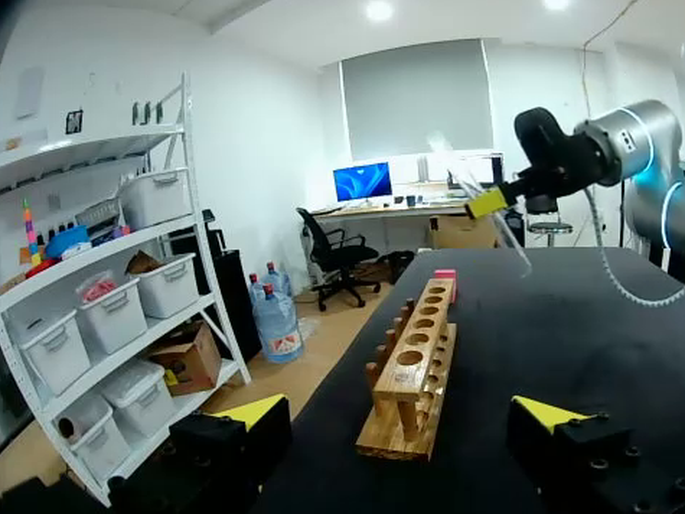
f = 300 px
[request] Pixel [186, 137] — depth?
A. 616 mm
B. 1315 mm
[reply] B.
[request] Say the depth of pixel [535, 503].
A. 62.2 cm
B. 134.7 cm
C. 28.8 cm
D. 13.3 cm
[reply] D.
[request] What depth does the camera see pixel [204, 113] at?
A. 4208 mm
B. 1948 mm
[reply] B.
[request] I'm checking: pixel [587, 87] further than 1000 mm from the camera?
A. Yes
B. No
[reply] A.
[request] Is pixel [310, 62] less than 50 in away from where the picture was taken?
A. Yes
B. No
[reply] B.
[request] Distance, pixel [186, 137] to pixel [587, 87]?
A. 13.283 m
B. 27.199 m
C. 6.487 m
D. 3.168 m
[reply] D.
